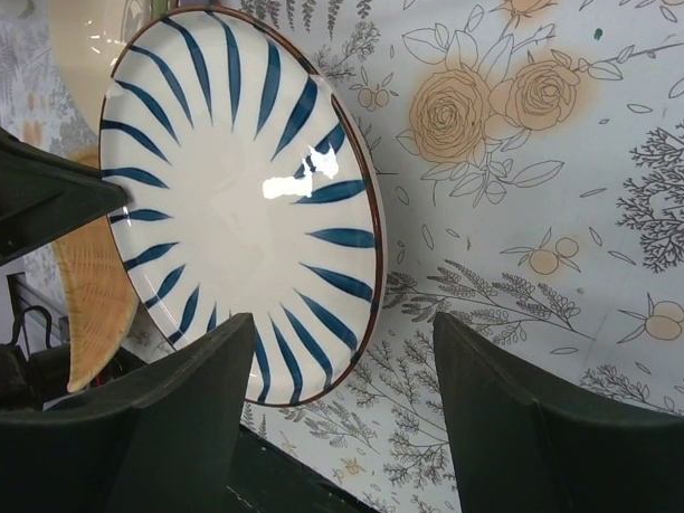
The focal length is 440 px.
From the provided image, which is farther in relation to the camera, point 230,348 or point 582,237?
point 582,237

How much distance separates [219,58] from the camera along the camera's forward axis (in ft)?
0.662

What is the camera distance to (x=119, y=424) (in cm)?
6.3

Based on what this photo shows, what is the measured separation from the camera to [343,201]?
17.9 cm

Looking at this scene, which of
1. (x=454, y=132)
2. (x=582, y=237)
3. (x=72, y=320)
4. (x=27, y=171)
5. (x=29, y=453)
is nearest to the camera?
(x=29, y=453)

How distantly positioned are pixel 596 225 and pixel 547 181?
0.025m

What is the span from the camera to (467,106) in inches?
7.60

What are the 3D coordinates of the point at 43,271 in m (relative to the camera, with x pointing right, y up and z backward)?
(-0.439, -0.021, -0.642)

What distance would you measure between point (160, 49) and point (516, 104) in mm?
171

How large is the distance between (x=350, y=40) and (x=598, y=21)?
11.6 centimetres

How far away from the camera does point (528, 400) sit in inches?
2.96

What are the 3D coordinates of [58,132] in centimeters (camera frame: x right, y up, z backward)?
(-32.9, 14.4, -51.2)

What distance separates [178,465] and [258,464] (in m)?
0.297

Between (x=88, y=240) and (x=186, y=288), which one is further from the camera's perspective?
(x=88, y=240)

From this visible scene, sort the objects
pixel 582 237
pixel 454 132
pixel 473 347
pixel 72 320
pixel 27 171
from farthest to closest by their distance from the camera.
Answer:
pixel 72 320
pixel 27 171
pixel 454 132
pixel 582 237
pixel 473 347

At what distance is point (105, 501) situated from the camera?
0.063 metres

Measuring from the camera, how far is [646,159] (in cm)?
15.4

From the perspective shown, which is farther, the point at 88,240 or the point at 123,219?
the point at 88,240

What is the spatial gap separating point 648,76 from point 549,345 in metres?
0.108

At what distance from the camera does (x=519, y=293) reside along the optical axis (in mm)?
191

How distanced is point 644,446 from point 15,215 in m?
0.319

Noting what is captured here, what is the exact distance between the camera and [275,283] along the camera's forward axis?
8.89 inches

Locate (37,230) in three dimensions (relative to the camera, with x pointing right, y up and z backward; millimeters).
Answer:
(-187, 16, -270)
